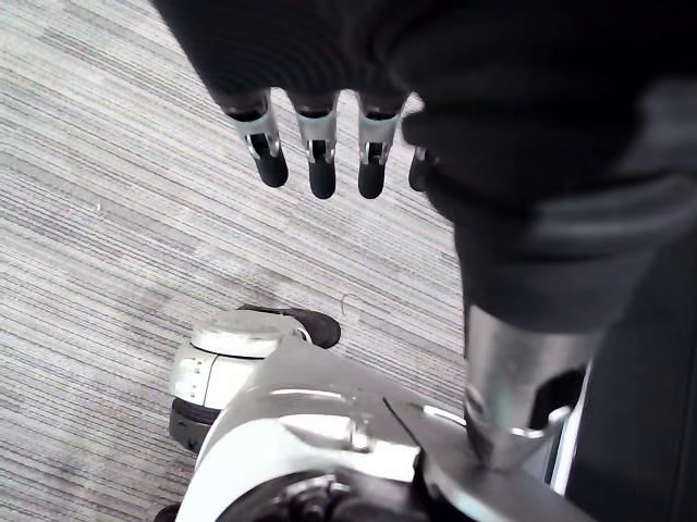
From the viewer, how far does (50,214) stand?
0.505 metres

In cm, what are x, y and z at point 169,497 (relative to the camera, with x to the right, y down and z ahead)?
(-27.0, 32.6, 47.2)

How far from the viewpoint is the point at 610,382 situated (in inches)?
20.58

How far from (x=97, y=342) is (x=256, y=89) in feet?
1.837

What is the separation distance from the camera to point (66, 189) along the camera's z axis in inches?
20.31

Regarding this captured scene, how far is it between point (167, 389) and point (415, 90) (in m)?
0.570

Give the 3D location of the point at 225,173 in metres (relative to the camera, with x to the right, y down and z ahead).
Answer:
(-0.231, -0.170, 0.579)

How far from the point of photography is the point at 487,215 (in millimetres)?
60

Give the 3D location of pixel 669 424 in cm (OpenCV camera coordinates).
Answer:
(51.2, 25.4, 53.8)

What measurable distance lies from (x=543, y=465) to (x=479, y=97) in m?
0.571

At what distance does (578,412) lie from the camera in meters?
0.494

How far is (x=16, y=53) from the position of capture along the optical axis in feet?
1.735

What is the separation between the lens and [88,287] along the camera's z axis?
19.69 inches

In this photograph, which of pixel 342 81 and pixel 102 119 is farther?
pixel 102 119

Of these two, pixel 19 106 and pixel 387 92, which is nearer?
pixel 387 92

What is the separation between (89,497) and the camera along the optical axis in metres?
0.454

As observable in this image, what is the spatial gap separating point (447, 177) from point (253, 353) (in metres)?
0.230

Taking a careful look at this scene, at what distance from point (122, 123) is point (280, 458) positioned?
0.656 m

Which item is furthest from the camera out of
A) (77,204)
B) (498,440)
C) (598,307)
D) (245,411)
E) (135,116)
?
(135,116)

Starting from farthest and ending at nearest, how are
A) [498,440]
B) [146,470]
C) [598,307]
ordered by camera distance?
[146,470]
[498,440]
[598,307]

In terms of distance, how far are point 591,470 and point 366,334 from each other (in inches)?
15.43

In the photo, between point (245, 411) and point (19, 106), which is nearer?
point (245, 411)

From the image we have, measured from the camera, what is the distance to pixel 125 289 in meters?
0.511
